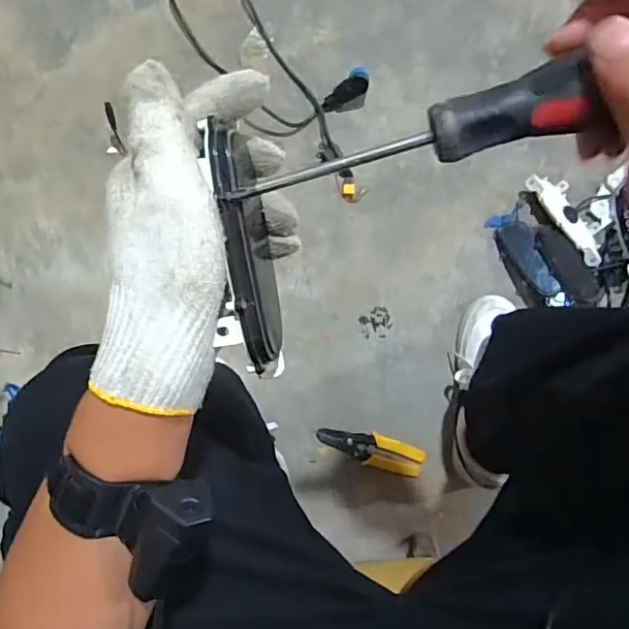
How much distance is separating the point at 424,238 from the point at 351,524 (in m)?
0.444

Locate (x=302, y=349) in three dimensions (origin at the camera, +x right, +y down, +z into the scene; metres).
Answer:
(-0.018, 0.055, 0.841)

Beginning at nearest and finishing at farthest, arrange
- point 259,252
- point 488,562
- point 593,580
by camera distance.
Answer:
1. point 259,252
2. point 593,580
3. point 488,562

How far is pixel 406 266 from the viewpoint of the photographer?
2.807 feet

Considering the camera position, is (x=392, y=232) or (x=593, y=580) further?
(x=392, y=232)

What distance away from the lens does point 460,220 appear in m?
0.862

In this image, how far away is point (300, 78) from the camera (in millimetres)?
866

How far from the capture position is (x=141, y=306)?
263mm

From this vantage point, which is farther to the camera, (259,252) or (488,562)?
(488,562)

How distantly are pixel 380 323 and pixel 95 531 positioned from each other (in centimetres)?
61.2

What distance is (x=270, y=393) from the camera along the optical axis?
84.0 centimetres

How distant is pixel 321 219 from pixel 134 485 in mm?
604

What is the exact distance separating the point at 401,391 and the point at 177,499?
60.9cm

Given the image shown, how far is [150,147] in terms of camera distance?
0.836 feet

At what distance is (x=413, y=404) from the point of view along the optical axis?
845mm

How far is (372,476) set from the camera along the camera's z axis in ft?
2.727

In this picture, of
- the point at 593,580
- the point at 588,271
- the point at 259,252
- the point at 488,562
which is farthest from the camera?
the point at 588,271

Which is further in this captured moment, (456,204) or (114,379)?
(456,204)

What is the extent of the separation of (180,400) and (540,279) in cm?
66.8

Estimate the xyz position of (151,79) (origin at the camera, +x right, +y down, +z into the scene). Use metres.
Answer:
(-0.074, -0.105, 0.257)

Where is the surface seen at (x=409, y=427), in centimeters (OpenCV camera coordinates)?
(14.4, 17.5, 84.2)

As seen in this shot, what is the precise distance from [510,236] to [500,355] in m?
0.212

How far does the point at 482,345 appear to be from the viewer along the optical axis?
782mm
